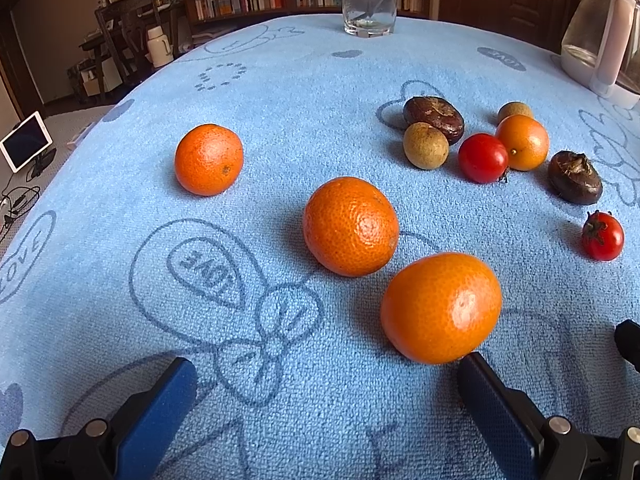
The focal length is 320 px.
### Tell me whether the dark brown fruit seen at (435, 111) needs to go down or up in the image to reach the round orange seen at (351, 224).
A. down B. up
A

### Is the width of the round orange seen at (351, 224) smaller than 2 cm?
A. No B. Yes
A

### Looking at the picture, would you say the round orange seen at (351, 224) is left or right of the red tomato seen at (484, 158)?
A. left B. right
A

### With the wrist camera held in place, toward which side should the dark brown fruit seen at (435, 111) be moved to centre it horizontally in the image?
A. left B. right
A

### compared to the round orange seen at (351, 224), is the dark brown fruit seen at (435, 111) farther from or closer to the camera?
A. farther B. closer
A

